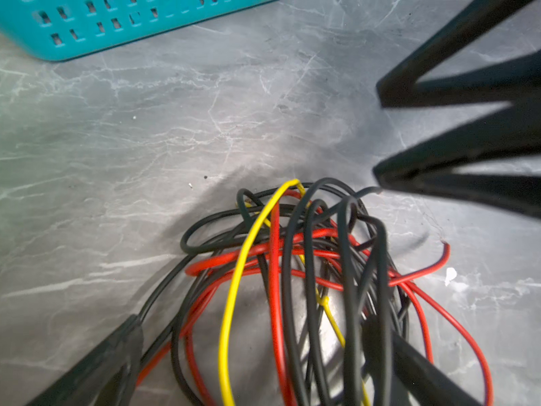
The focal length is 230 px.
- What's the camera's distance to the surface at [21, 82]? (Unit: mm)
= 118
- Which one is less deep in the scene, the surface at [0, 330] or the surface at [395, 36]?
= surface at [0, 330]
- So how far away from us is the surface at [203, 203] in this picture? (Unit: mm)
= 128
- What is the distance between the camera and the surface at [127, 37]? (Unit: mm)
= 133
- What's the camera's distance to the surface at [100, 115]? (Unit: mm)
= 125
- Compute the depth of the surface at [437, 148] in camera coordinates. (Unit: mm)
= 90
